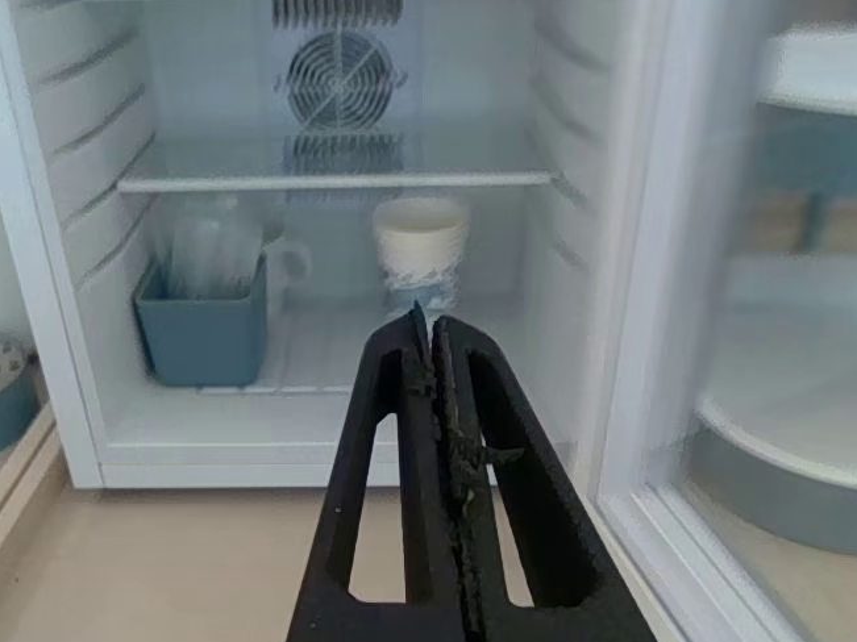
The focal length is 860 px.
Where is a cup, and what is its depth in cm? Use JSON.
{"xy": [416, 221], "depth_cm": 63.4}
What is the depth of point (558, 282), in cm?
54.8
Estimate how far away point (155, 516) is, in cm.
59.4
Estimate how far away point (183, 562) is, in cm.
55.7
